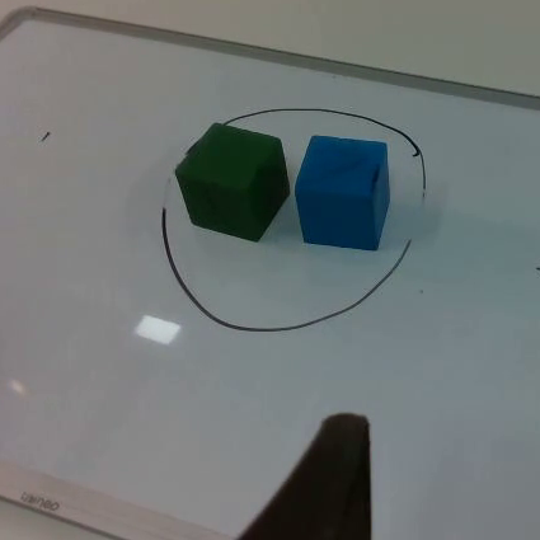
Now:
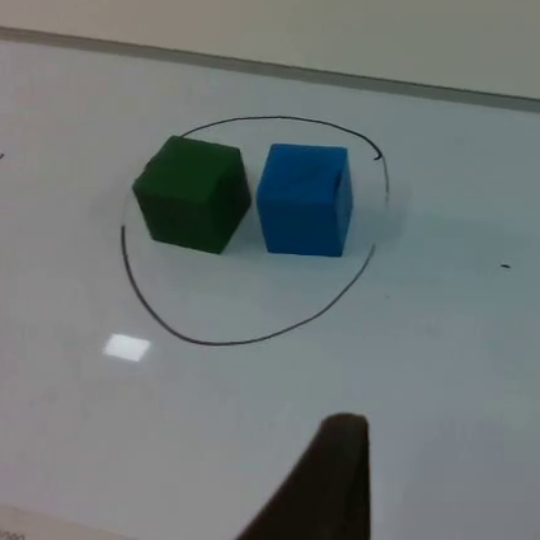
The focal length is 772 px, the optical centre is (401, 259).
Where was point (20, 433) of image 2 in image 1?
[56, 408]
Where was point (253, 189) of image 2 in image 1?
[292, 180]
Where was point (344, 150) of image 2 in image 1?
[384, 145]
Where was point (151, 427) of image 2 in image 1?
[184, 408]
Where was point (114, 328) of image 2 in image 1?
[151, 310]
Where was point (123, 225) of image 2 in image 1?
[164, 208]
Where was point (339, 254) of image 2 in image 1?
[375, 248]
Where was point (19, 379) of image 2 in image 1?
[56, 354]
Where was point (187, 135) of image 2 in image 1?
[229, 123]
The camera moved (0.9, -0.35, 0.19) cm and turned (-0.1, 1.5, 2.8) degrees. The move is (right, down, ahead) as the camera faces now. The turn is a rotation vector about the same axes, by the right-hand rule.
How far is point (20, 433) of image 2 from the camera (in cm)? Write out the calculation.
Match in image 1: (56, 408)
Lens distortion: too large to triangulate
Estimated depth ≈ 41.4 cm
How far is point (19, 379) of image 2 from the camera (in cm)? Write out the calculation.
Match in image 1: (56, 354)
Lens distortion: too large to triangulate
Estimated depth ≈ 43.6 cm
